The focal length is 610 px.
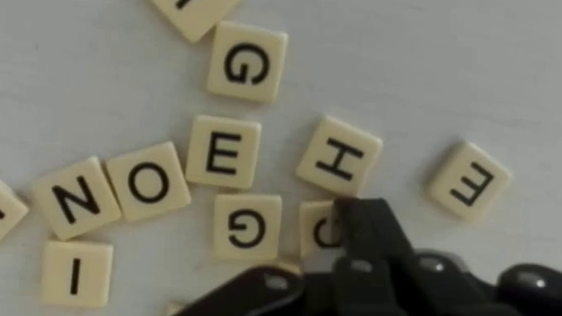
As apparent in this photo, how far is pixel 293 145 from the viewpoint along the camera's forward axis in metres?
0.169

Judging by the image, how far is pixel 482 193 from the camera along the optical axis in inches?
6.95

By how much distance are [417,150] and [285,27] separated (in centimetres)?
5.1

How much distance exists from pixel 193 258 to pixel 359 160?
54 millimetres

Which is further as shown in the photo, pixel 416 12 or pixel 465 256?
pixel 465 256

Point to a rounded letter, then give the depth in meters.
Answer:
(317, 229), 0.174 meters

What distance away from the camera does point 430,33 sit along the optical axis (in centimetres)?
16.6

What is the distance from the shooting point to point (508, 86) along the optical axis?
0.173 metres

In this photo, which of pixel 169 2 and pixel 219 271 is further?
pixel 219 271

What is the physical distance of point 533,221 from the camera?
0.185 meters

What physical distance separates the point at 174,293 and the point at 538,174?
111mm

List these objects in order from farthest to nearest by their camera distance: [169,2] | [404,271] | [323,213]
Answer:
[323,213] > [169,2] > [404,271]

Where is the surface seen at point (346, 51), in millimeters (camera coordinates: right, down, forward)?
(17, -28, 164)

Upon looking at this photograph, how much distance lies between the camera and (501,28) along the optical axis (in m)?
0.169

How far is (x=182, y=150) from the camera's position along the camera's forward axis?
0.165 meters

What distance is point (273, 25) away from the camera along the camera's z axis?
160mm

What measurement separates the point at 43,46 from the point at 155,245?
61mm

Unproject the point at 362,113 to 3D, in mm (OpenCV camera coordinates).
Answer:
(22, -12, 169)
